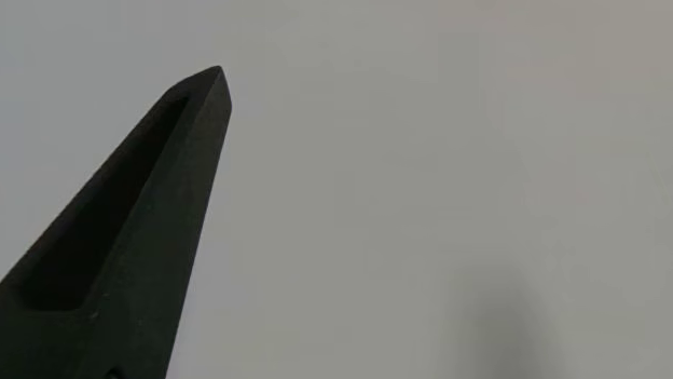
In this picture, how far from the camera is the surface at (337,230)?
[A] 896 mm
[B] 366 mm
[C] 573 mm
[D] 234 mm
-> [D] 234 mm
Would you say the surface at (78,140) is behind the surface at (180,150), depth-wise, from the camera's view?
[A] No
[B] Yes
-> [B] Yes
Guess how far the surface at (30,27) is from the lens.
[A] 723 mm
[B] 165 mm
[C] 345 mm
[D] 79 mm
-> [C] 345 mm
What depth would a depth sensor at the camera report for the surface at (100,296)?
[A] 80 mm
[B] 37 mm
[C] 17 mm
-> [A] 80 mm
